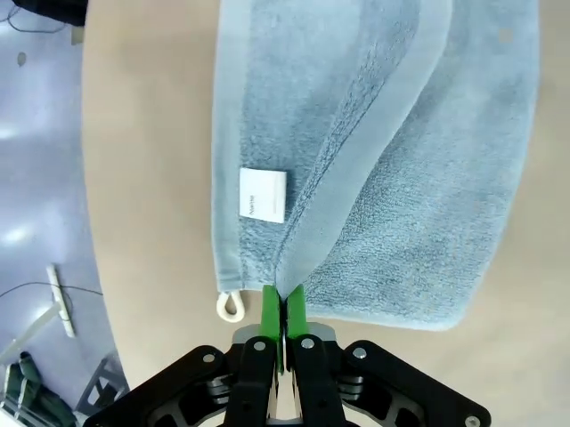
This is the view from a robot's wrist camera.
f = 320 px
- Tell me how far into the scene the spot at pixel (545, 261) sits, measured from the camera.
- About 186 mm.
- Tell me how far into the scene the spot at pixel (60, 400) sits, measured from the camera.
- About 1991 mm.
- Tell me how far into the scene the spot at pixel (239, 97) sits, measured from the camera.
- About 182 mm.
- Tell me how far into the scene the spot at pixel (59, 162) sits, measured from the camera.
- About 1234 mm.
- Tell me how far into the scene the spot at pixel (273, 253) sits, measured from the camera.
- About 212 mm.
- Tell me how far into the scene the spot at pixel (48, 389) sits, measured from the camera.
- About 2016 mm.
